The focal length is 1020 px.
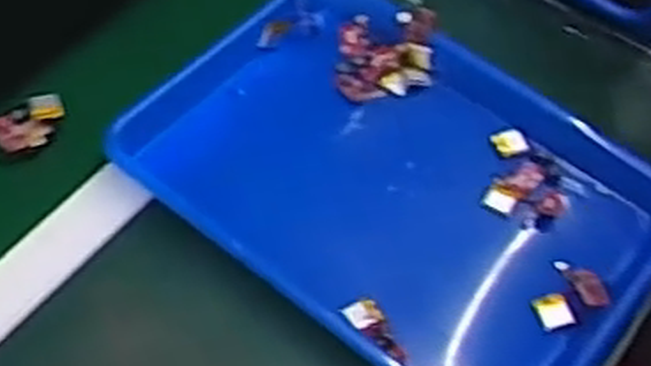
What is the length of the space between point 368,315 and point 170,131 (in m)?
0.182

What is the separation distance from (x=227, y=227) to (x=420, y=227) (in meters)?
0.134

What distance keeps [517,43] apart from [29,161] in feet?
1.277

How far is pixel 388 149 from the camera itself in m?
0.712

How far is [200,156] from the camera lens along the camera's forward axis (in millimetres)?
670

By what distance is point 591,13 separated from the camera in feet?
2.621

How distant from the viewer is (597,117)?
753 mm

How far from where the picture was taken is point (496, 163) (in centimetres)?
70.7

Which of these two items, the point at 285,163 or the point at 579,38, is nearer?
the point at 285,163

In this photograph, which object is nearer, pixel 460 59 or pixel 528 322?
pixel 528 322

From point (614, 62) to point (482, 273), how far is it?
8.92 inches

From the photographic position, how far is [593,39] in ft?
2.641

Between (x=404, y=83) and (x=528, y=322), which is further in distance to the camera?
(x=404, y=83)

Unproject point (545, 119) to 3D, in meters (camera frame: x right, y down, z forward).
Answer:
(0.153, -0.044, 0.720)

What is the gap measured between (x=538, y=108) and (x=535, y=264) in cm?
11.9

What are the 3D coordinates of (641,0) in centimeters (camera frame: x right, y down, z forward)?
(25.1, -14.5, 83.0)

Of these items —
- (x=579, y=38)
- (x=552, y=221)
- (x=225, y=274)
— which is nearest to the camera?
(x=225, y=274)

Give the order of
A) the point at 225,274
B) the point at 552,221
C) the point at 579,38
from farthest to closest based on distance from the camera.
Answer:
the point at 579,38 > the point at 552,221 > the point at 225,274

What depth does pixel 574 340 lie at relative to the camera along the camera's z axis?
25.05 inches

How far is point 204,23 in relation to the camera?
98.0 cm

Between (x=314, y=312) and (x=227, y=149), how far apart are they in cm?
14.2

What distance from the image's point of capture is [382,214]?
0.674 meters

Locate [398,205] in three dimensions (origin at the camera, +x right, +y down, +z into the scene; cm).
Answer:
(4.8, 1.5, 67.8)
